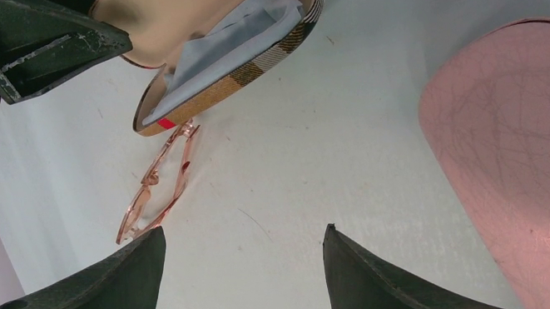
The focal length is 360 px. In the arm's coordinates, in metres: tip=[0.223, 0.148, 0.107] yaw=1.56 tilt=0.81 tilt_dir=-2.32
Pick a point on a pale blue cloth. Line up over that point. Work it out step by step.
Pale blue cloth: pixel (195, 77)
Spot straight below the gripper: (341, 175)
Gap right in the picture ≈ -0.077 m
Gap up in the picture ≈ 0.058 m
Picture right, in the arm's axes = (cos(yaw), sin(yaw)) = (cos(1.56), sin(1.56)) = (0.011, 1.000)
Picture up, in the arm's axes = (-sin(yaw), cos(yaw)) = (-1.000, 0.011)
Move = gap right · picture right + gap up · picture up = -0.077 · (0.011, 1.000) + 0.058 · (-1.000, 0.011) = (-0.059, -0.076) m
New position = tip + move = (0.223, 0.148) + (-0.059, -0.076) = (0.164, 0.072) m
Length of the move = √((-0.059)² + (-0.076)²) = 0.096 m
Lined up before the move (within 0.02 m)? 0.096 ≥ 0.02, so no
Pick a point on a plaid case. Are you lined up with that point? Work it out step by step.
Plaid case: pixel (252, 70)
Spot straight below the gripper: (341, 175)
Gap right in the picture ≈ -0.034 m
Gap up in the picture ≈ 0.063 m
Picture right, in the arm's axes = (cos(yaw), sin(yaw)) = (cos(1.56), sin(1.56)) = (0.011, 1.000)
Picture up, in the arm's axes = (-sin(yaw), cos(yaw)) = (-1.000, 0.011)
Move = gap right · picture right + gap up · picture up = -0.034 · (0.011, 1.000) + 0.063 · (-1.000, 0.011) = (-0.063, -0.033) m
New position = tip + move = (0.223, 0.148) + (-0.063, -0.033) = (0.160, 0.115) m
Length of the move = √((-0.063)² + (-0.033)²) = 0.071 m
Lined up (within 0.02 m)? 0.071 ≥ 0.02, so no
